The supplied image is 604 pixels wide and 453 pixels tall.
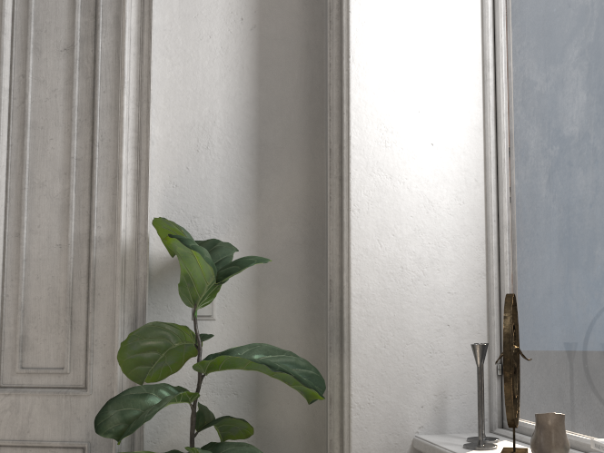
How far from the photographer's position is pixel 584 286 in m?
2.07

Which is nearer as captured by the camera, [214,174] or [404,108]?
[404,108]

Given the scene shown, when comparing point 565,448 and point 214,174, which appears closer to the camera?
point 565,448

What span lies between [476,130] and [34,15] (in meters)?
1.63

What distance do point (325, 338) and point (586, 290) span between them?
3.42 ft

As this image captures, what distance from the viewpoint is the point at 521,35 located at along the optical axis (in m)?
2.50

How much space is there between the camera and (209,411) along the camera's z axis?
2.51 m

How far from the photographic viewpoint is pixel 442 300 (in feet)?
8.38

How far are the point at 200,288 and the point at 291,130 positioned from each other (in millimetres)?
799

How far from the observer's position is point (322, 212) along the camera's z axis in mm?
2897

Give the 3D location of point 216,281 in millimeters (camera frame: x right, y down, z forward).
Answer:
(-217, 142, 2072)

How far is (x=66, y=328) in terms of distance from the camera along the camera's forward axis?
110 inches

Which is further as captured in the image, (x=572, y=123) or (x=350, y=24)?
(x=350, y=24)

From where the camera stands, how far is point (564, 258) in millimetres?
2184

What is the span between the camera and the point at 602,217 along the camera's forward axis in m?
2.00

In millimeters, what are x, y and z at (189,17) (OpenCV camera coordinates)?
(-396, -738, 2900)

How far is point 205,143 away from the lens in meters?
2.85

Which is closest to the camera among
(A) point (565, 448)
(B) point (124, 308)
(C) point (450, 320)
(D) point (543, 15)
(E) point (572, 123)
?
(A) point (565, 448)

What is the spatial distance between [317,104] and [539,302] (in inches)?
43.7

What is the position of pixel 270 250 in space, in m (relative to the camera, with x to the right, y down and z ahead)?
(-0.11, 0.08, 2.85)

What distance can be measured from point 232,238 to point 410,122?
29.1 inches

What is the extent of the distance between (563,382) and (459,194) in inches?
28.4

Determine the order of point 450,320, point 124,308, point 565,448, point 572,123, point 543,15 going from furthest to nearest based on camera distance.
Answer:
point 124,308
point 450,320
point 543,15
point 572,123
point 565,448
